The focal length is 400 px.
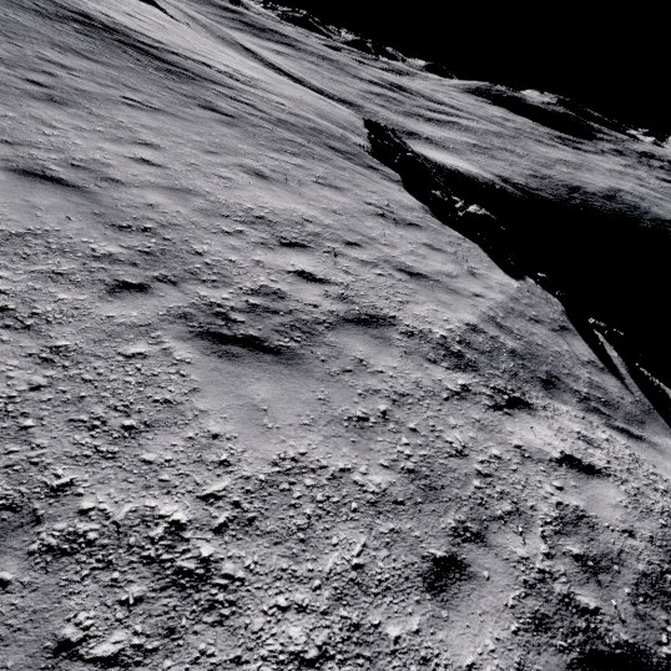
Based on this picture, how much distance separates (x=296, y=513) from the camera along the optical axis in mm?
2878

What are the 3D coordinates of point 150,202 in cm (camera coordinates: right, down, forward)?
(-276, -198, 626)

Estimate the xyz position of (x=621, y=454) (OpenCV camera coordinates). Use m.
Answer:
(3.74, 1.55, 4.93)

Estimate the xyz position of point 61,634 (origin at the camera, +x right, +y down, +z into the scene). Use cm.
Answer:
(-138, 152, 205)

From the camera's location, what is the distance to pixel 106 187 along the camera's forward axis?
623 cm

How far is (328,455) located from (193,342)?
1787mm

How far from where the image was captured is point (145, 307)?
14.1ft

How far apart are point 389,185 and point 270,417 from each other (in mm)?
10975

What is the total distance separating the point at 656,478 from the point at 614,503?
1.57m

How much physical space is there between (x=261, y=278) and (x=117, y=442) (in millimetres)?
2917

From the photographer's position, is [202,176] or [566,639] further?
[202,176]

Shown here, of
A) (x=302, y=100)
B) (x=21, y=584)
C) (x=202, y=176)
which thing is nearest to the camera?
(x=21, y=584)

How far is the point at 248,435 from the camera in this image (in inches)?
131

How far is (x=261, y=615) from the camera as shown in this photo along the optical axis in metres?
2.32

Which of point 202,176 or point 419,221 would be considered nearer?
point 202,176

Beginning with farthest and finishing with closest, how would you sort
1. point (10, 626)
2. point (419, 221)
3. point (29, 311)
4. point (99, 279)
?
point (419, 221) → point (99, 279) → point (29, 311) → point (10, 626)

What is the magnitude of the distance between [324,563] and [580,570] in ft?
7.07

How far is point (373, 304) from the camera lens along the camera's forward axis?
18.7 ft

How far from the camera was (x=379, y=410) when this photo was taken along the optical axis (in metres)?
3.96

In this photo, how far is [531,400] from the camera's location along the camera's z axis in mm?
5261

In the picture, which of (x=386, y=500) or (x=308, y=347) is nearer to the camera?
(x=386, y=500)

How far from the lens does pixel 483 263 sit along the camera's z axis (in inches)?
361

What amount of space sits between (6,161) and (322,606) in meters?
7.05
